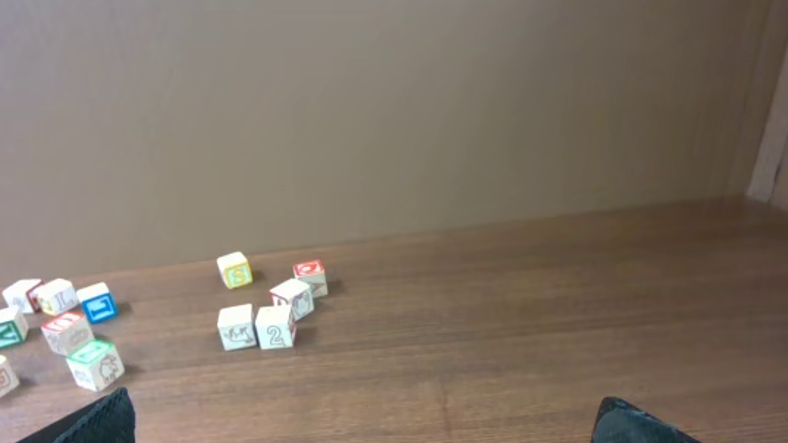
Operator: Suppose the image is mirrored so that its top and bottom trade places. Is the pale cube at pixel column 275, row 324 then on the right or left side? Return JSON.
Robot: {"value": "left"}
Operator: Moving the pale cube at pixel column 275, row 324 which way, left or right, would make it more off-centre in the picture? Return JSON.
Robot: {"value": "left"}
